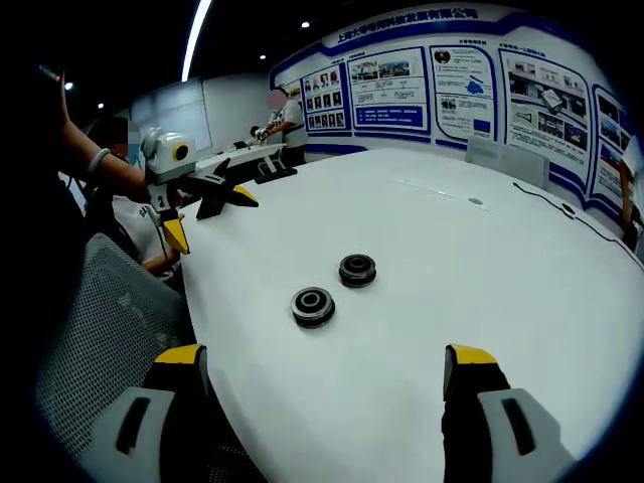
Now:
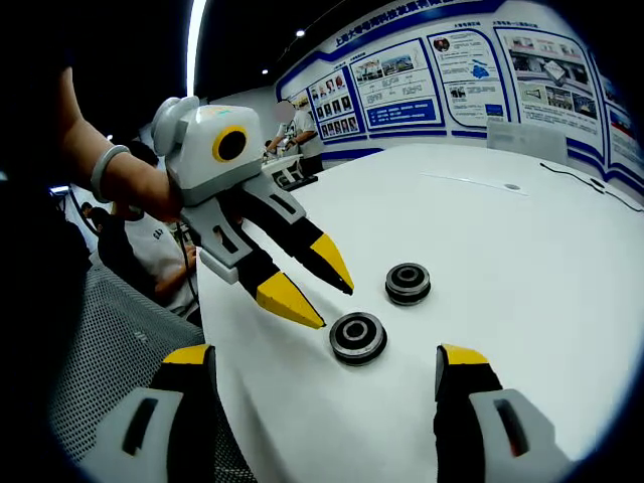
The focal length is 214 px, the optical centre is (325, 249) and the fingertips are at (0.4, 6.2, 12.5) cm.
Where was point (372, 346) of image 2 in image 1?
[322, 311]
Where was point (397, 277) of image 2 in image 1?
[349, 264]
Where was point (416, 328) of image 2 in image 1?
[359, 304]
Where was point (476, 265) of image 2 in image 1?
[420, 262]
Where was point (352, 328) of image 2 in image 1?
[308, 297]
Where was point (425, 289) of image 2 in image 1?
[370, 275]
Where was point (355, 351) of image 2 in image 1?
[308, 314]
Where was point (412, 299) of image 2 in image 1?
[358, 282]
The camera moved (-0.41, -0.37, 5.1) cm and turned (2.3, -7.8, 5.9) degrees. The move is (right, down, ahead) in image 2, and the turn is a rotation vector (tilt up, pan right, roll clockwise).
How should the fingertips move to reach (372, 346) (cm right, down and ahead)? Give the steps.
Same point in image 1: (322, 311)
Lens distortion: too large to triangulate
Estimated depth ≈ 13.5 cm
Right of the camera ≈ 3.2 cm
Down from the camera ≈ 6.7 cm
Offset = (right, down, depth) − fingertips = (3.2, 6.7, 13.5) − (0.4, 6.2, 12.5) = (2.8, 0.5, 1.0) cm
Between the fingers? maybe
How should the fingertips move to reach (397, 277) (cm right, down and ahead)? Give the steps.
Same point in image 1: (349, 264)
Lens distortion: too large to triangulate
Estimated depth ≈ 18.7 cm
Right of the camera ≈ 6.6 cm
Down from the camera ≈ 2.6 cm
Offset = (right, down, depth) − fingertips = (6.6, 2.6, 18.7) − (0.4, 6.2, 12.5) = (6.2, -3.6, 6.2) cm
Between the fingers? no
